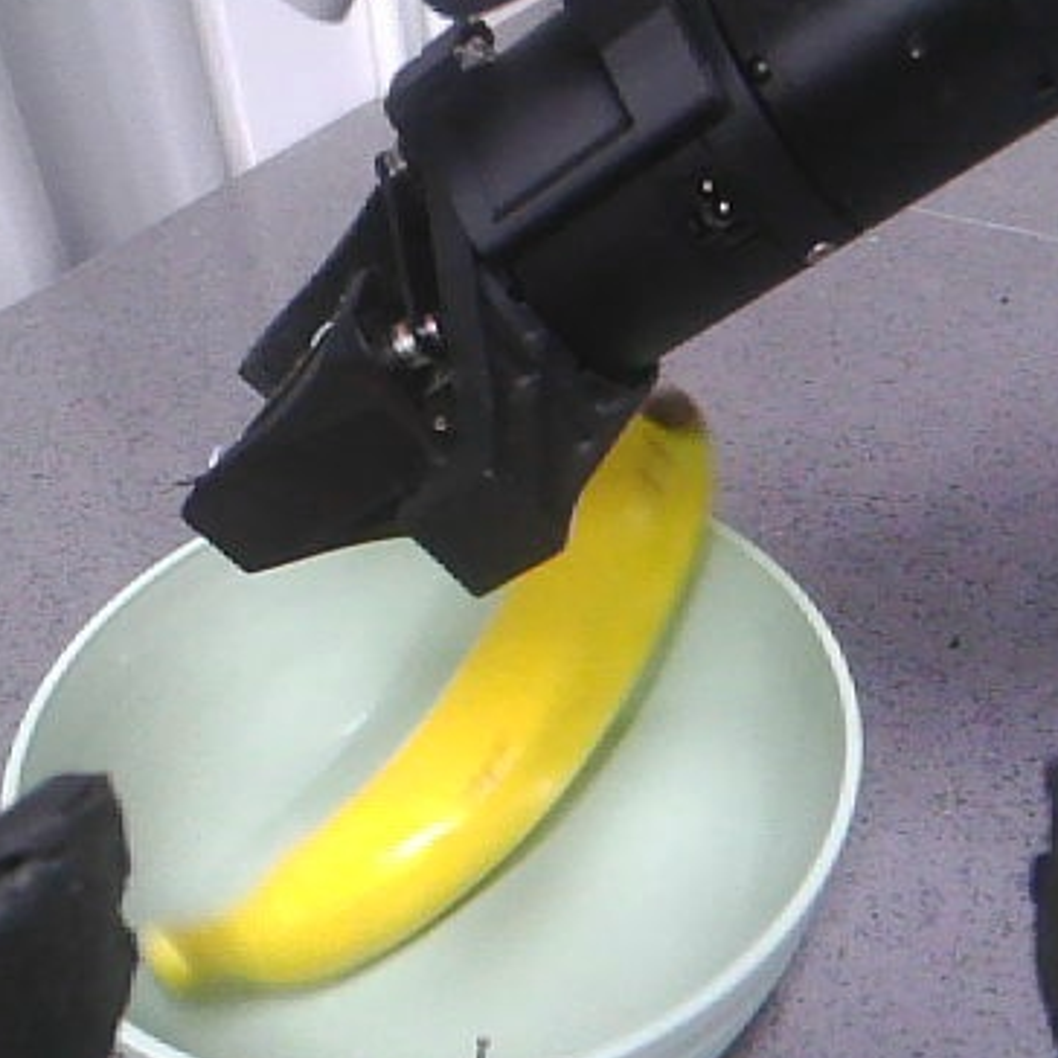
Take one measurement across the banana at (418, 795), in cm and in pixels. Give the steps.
Real size ≈ 17.3 cm
Edge pixels: (241, 981), (711, 490)
Apparent size = sqrt((711 - 241)^2 + (981 - 490)^2) = 680 px
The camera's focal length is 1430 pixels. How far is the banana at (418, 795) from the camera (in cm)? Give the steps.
Distance from the camera = focal length * real size / apparent size = 1430 * 17.3 / 680 = 36.4 cm
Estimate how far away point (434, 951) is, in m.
0.38
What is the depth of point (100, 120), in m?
0.72
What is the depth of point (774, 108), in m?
0.24
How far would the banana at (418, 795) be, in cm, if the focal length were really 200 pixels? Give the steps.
Distance from the camera = focal length * real size / apparent size = 200 * 17.3 / 680 = 5.1 cm
